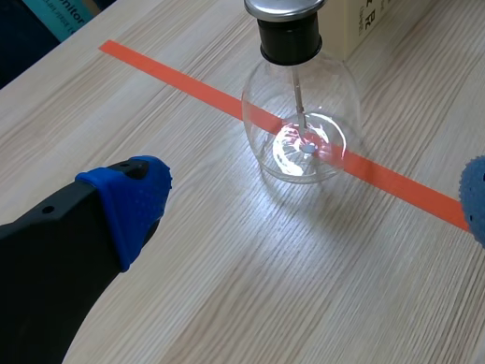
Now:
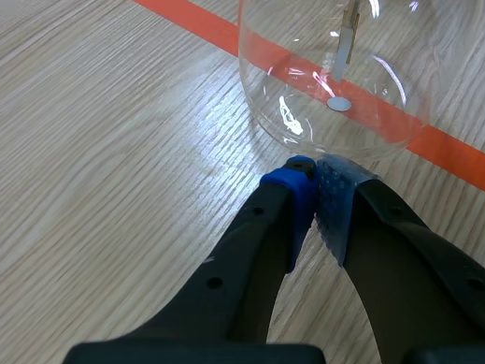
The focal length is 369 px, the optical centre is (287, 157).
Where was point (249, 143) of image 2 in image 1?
[259, 176]
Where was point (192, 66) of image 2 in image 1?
[226, 134]
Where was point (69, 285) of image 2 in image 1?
[172, 253]
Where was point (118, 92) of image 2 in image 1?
[187, 152]
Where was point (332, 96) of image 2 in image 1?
[305, 145]
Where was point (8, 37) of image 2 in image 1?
[127, 125]
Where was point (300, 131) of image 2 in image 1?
[286, 167]
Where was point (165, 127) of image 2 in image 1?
[214, 170]
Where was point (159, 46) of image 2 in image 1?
[208, 123]
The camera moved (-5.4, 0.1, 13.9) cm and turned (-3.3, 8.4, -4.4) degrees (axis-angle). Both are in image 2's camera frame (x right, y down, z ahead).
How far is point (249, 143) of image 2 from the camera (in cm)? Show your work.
In image 1: (259, 176)
Lens distortion: small
Without the rotation = (259, 176) rotated by (3.3, -8.4, 4.4) degrees = (203, 151)
Disparity in x = 203 - 249 = -46 px
Pixels from centre = 203 - 287 = -84 px
Depth = (focal length * move right - pixels from centre * move ahead) / disparity = (369 * (-5.4) - (-84) * 13.9) / (-46) = (-1992.6 - (-1167.6)) / (-46) = -825 / (-46) = 17.9 cm
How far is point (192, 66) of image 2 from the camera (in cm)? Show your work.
In image 1: (226, 134)
Lens distortion: small
Without the rotation = (226, 134) rotated by (3.3, -8.4, 4.4) degrees = (171, 104)
Disparity in y = 104 - 66 = 38 px
Pixels from centre = 104 - 157 = -53 px
Depth = (focal length * move down - pixels from centre * move ahead) / disparity = (369 * 0.1 - (-53) * 13.9) / 38 = (36.9 - (-736.7)) / 38 = 773.6 / 38 = 20.4 cm
